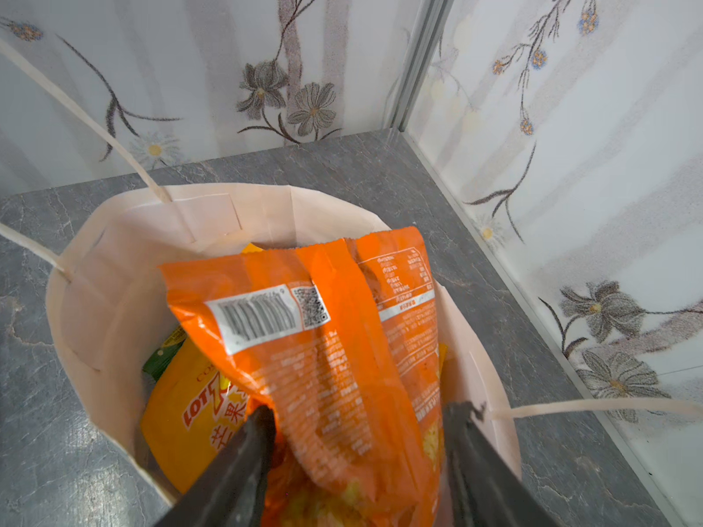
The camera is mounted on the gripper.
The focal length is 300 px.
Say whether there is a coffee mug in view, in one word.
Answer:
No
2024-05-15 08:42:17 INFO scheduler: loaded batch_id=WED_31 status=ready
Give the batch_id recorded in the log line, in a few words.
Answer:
WED_31
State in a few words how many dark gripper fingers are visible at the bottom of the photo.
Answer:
Two gripper fingers
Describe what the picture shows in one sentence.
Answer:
A gripper with dark fingers is at a shiny orange packet in a pale bag with cord handles, which also holds yellow packaging and stands on a grey surface beside flower-patterned walls.
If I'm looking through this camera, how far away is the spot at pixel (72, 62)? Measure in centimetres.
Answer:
35.9 cm
